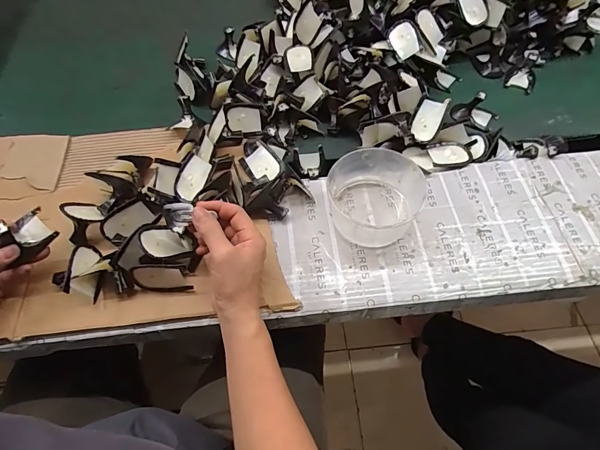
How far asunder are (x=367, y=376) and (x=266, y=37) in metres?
1.00

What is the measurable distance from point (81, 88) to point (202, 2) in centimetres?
36.6

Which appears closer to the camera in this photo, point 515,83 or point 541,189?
point 541,189

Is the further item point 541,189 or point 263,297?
point 541,189

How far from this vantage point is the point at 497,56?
25.67 inches

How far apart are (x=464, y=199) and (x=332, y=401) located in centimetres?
87.0

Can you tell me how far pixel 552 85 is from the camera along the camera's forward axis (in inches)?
25.11

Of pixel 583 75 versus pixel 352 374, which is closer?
pixel 583 75

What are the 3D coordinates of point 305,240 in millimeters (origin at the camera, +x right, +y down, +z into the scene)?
(7, 20, 482)

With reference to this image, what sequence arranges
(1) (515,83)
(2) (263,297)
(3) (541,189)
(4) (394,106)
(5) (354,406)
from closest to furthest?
(2) (263,297) < (3) (541,189) < (4) (394,106) < (1) (515,83) < (5) (354,406)

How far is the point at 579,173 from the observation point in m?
0.52

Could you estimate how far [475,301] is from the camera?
45.3 centimetres

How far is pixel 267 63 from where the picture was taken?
1.946ft

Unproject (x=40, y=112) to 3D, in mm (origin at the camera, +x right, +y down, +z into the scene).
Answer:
(-450, -195, 648)

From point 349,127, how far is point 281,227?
7.96 inches

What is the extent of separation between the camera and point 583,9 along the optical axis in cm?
64.2

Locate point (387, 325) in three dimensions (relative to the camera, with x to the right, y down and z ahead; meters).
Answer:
(0.281, 0.323, 1.199)

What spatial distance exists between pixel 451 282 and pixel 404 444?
86.0 centimetres

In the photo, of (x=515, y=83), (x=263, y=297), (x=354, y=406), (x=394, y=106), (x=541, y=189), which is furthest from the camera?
(x=354, y=406)

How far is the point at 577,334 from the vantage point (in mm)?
1221

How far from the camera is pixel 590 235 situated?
0.48m

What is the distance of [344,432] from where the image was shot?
3.634 ft

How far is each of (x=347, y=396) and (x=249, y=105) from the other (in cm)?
95.1
